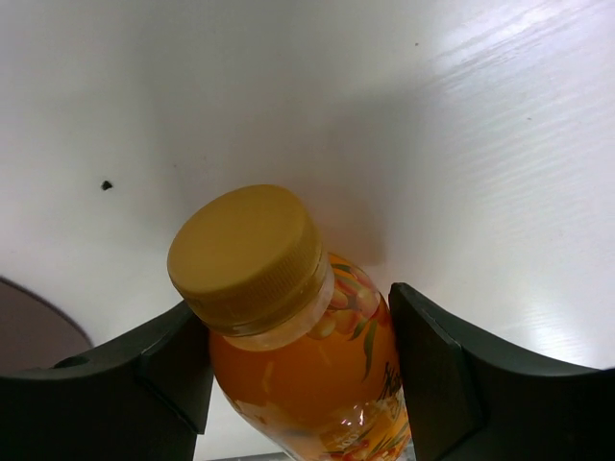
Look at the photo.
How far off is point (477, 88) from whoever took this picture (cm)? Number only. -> 9.9
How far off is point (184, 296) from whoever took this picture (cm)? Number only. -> 9.1
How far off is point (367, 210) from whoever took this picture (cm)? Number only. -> 13.2
